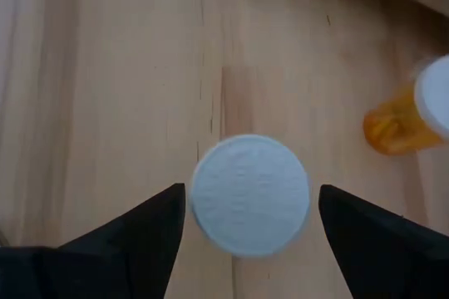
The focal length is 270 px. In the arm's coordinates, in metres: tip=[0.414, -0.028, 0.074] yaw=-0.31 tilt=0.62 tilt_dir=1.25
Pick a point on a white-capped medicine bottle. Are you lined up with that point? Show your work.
White-capped medicine bottle: at (249, 195)
Spot straight below the gripper: (257, 199)
Error right in the picture: about -0.004 m
Error up in the picture: about 0.000 m
Picture right, in the arm's axes = (cos(yaw), sin(yaw)) = (cos(-0.31), sin(-0.31)) = (0.952, -0.305)
Picture up, in the arm's axes = (-sin(yaw), cos(yaw)) = (0.305, 0.952)
Move = error right * picture right + error up * picture up = -0.004 * (0.952, -0.305) + 0.000 * (0.305, 0.952) = (-0.004, 0.001) m
Goal = tip + move = (0.414, -0.028) + (-0.004, 0.001) = (0.410, -0.027) m
Length of the move = sqrt((-0.004)^2 + 0.001^2) = 0.004 m
Lined up (within 0.02 m)? 0.004 < 0.02, so yes
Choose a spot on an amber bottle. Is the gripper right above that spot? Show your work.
Amber bottle: at (431, 103)
Spot straight below the gripper: (257, 199)
Error right in the picture: about 0.090 m
Error up in the picture: about 0.049 m
Picture right, in the arm's axes = (cos(yaw), sin(yaw)) = (cos(-0.31), sin(-0.31)) = (0.952, -0.305)
Picture up, in the arm's axes = (-sin(yaw), cos(yaw)) = (0.305, 0.952)
Move = error right * picture right + error up * picture up = 0.090 * (0.952, -0.305) + 0.049 * (0.305, 0.952) = (0.101, 0.019) m
Goal = tip + move = (0.414, -0.028) + (0.101, 0.019) = (0.515, -0.009) m
Length of the move = sqrt(0.101^2 + 0.019^2) = 0.103 m
Lined up (within 0.02 m)? 0.103 >= 0.02, so no
